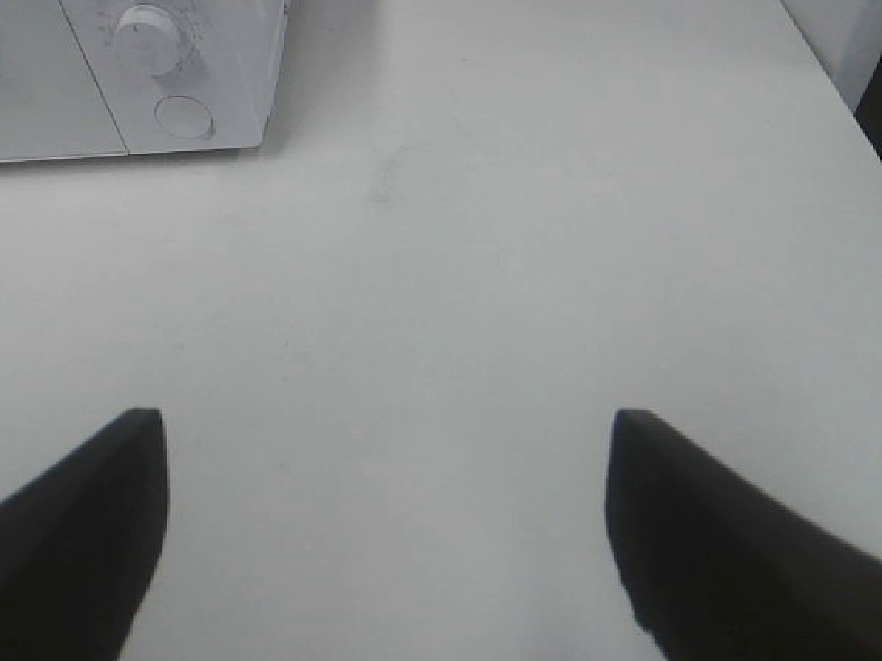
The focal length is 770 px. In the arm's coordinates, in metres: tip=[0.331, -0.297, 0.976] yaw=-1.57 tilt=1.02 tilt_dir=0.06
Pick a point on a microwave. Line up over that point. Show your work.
Microwave: at (82, 46)
Going straight down, the gripper lands: below the image
Error right in the image ≈ -0.192 m
Error up in the image ≈ 0.337 m
Image right, in the arm's axes = (cos(yaw), sin(yaw)) = (cos(-1.57), sin(-1.57)) = (0.001, -1.000)
Image up, in the arm's axes = (-sin(yaw), cos(yaw)) = (1.000, 0.001)
Move = error right × image right + error up × image up = -0.192 × (0.001, -1.000) + 0.337 × (1.000, 0.001) = (0.337, 0.192) m
New position = tip + move = (0.331, -0.297) + (0.337, 0.192) = (0.668, -0.105) m
Length of the move = √(0.337² + 0.192²) = 0.388 m
Lined up before the move (within 0.02 m)? 0.388 ≥ 0.02, so no
